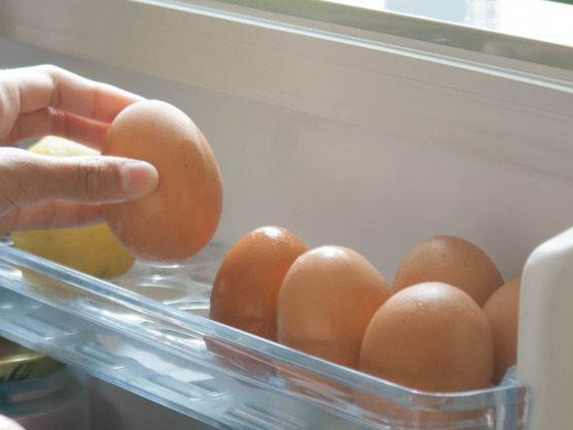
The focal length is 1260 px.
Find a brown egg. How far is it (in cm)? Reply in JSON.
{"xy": [177, 184], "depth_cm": 44.4}
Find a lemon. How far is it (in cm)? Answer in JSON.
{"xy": [75, 240], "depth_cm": 52.4}
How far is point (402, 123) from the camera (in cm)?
47.8
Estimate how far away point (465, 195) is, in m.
0.472
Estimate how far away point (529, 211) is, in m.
0.453
